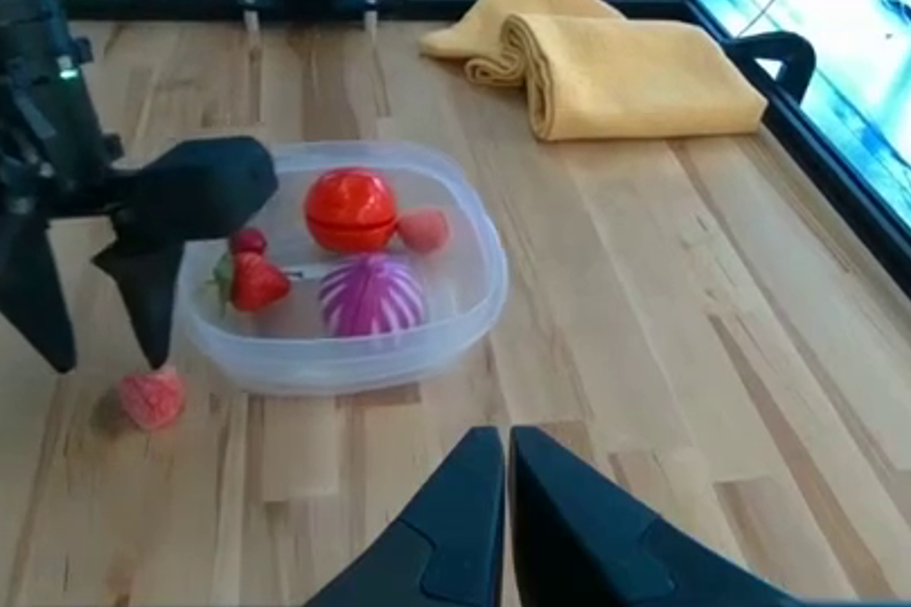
The range from the camera to the strawberry at pixel <251, 280> is 15 inches.
Seen from the wrist camera, the strawberry at pixel <251, 280> is offset from the fingertips by 4 inches to the left.
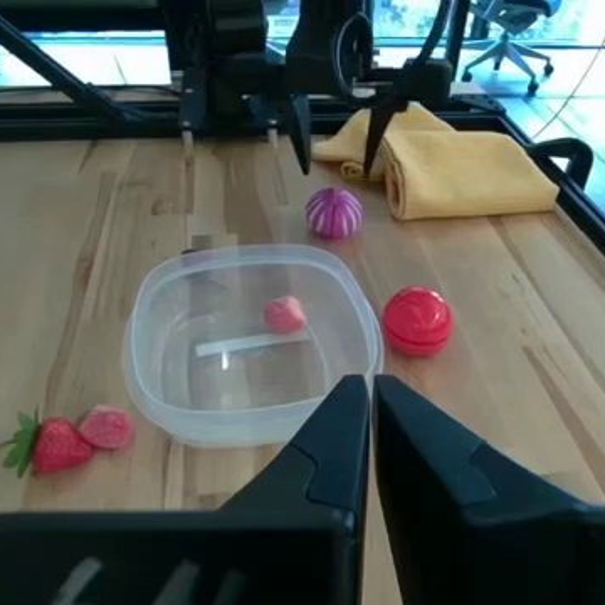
The range from the camera to the fruit at pixel <105, 427> is 14 inches.
Seen from the wrist camera, the fruit at pixel <105, 427> is offset from the fingertips by 6 inches to the left.
